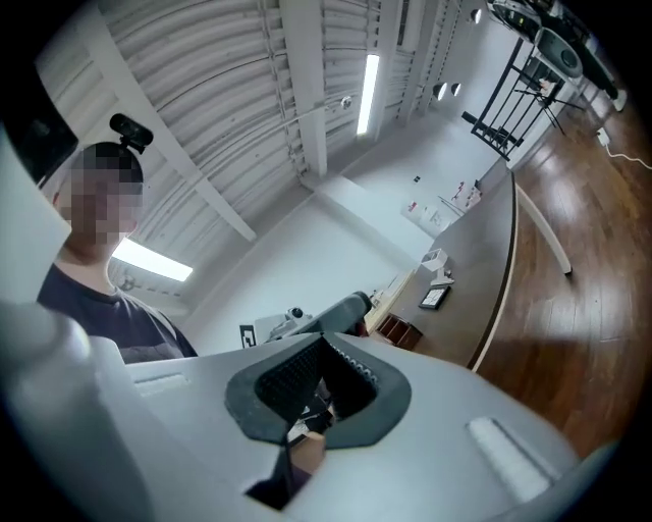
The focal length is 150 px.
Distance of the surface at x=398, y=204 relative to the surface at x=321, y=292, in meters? approximately 2.06 m
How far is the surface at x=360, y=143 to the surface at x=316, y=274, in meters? approximately 3.09 m
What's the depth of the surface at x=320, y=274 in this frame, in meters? approximately 2.19 m
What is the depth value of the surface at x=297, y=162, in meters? approximately 2.26 m
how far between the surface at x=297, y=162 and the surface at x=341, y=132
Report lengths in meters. approximately 1.14 m
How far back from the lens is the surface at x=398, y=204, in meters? approximately 2.56 m
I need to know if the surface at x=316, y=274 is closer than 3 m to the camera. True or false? true
